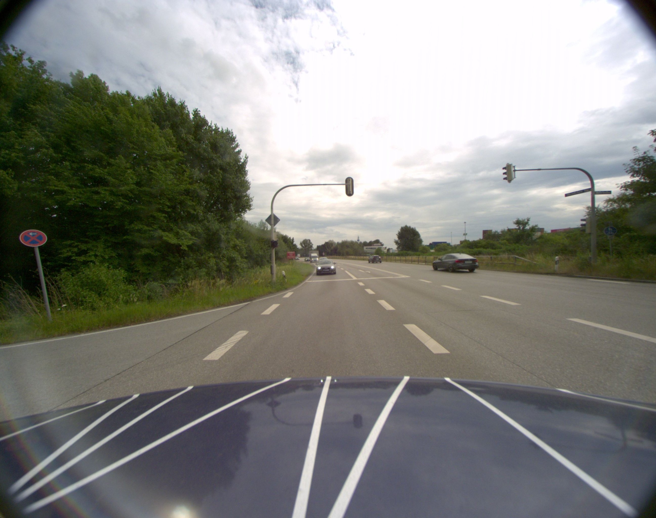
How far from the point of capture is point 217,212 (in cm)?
1559

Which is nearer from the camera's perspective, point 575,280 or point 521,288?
point 521,288

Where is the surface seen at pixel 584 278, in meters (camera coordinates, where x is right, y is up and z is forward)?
(13.00, -0.85, 11.74)

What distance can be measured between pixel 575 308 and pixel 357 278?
39.4 ft

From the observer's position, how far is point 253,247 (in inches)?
1027

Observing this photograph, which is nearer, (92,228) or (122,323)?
(122,323)

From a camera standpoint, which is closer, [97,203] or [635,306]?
[635,306]

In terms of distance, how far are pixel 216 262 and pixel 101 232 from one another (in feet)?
16.4

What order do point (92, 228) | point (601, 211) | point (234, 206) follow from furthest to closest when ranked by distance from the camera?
1. point (601, 211)
2. point (234, 206)
3. point (92, 228)

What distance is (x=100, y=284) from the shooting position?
7.10 meters

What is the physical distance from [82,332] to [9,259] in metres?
11.7

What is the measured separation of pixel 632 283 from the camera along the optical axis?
10.1 metres

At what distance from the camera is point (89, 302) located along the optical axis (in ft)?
22.8

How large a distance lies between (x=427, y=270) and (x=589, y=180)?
11.6 m

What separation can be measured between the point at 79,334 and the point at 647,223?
2681cm

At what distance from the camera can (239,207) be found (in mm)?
14602

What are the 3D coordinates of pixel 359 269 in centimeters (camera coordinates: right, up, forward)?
(352, -94, 2712)

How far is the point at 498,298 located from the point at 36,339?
1290cm

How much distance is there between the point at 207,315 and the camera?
7519 mm

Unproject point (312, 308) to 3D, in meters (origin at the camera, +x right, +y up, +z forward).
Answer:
(-0.57, -1.60, 7.80)

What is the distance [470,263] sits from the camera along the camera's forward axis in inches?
632

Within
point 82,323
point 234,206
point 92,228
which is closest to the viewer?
point 82,323

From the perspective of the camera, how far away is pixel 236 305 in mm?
8771
